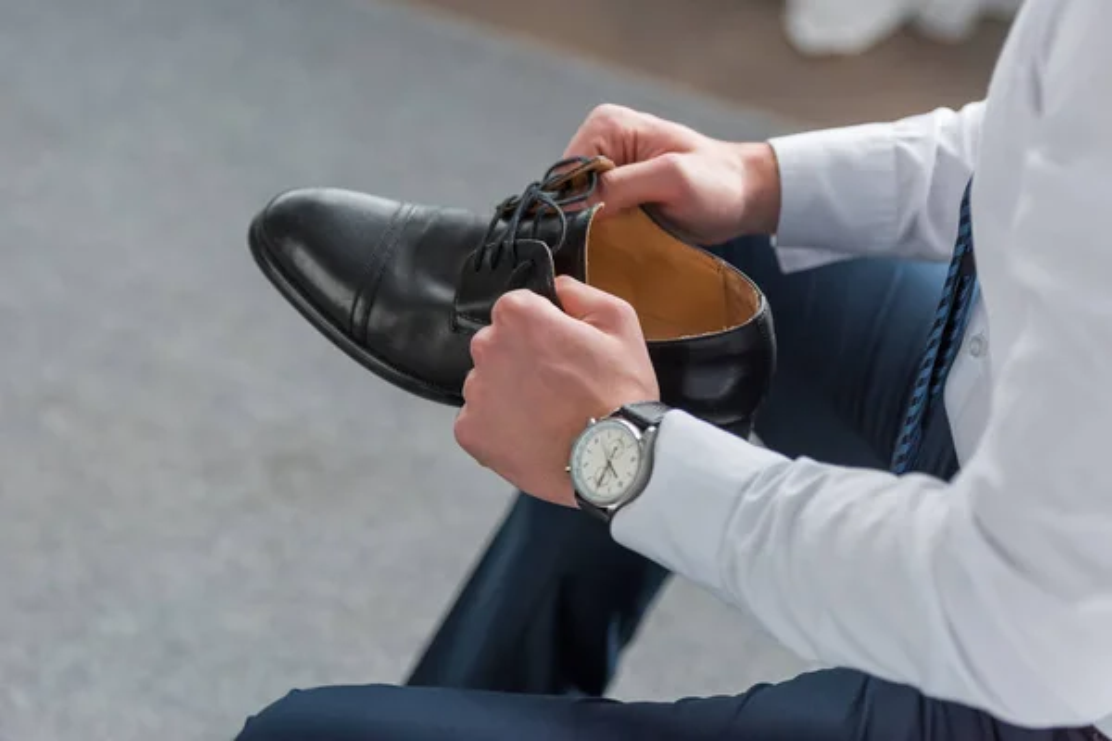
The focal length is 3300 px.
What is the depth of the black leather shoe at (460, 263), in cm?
201.5
